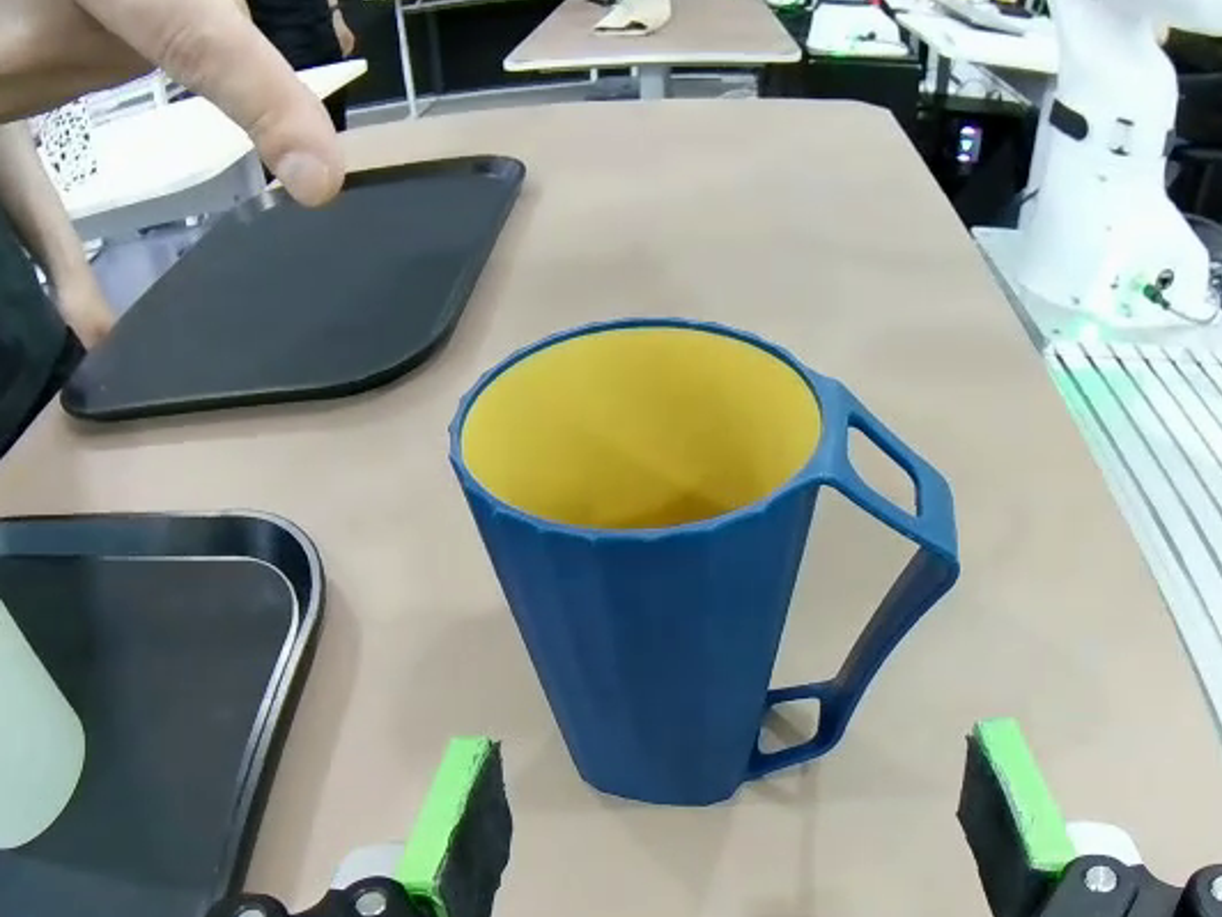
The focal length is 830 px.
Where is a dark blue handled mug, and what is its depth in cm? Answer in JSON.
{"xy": [646, 460], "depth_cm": 21.5}
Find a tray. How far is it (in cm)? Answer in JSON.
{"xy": [171, 626], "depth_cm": 26.6}
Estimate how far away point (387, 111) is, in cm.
387.9
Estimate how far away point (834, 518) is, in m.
0.318
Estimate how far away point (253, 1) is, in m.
1.505
